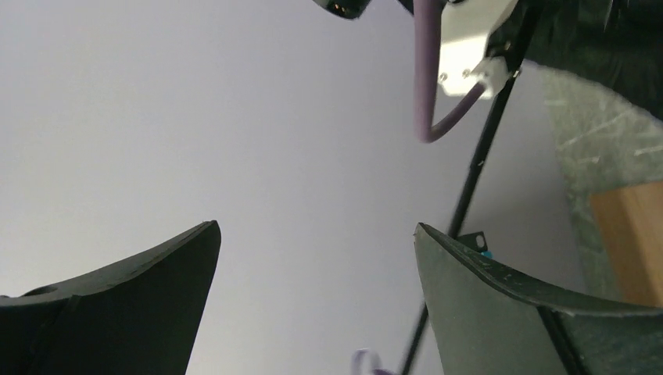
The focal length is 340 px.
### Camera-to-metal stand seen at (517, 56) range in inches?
8.7

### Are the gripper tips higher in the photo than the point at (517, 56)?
no

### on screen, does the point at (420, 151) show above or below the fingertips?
above

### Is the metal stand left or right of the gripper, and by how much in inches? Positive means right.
5.0

